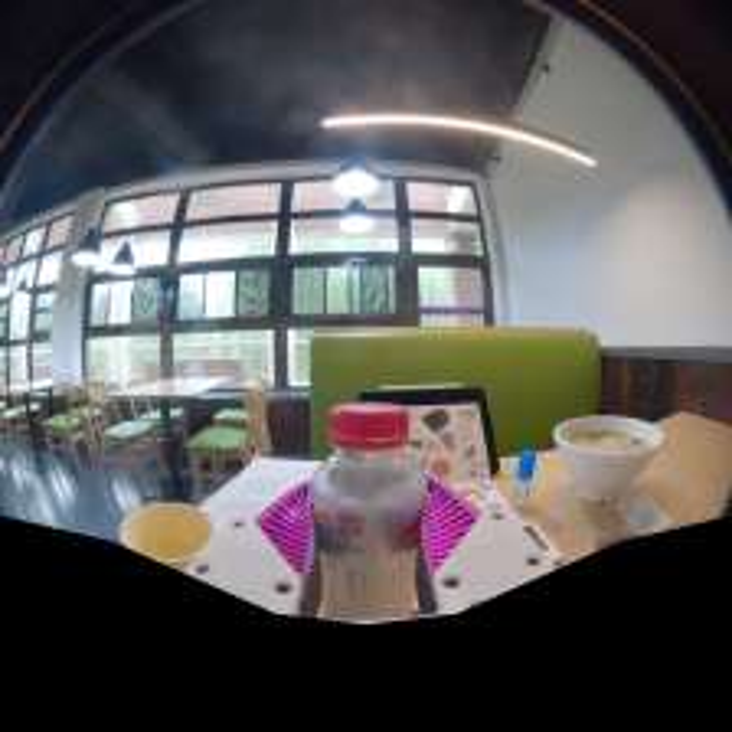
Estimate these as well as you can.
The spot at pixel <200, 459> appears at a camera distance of 1399 millimetres.
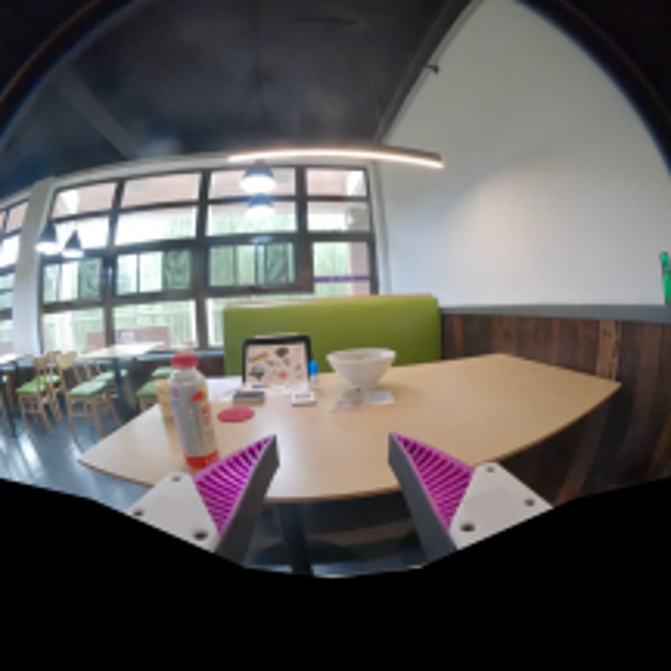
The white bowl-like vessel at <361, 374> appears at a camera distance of 719 millimetres.
